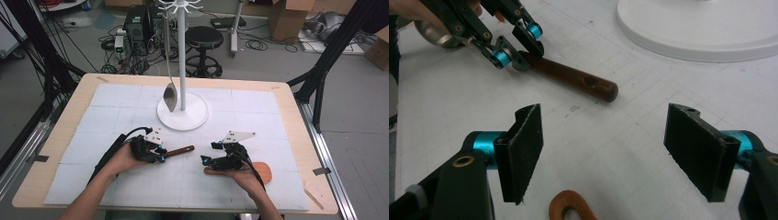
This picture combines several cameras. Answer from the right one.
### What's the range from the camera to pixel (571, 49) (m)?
0.238 metres.

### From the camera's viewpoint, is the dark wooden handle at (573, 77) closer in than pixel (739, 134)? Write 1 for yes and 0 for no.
0

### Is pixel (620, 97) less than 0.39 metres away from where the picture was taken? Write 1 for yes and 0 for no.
1

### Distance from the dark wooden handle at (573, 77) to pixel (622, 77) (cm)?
4.8 centimetres.

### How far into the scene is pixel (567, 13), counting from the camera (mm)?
297 millimetres.

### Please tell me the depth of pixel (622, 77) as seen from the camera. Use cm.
19.3 centimetres.

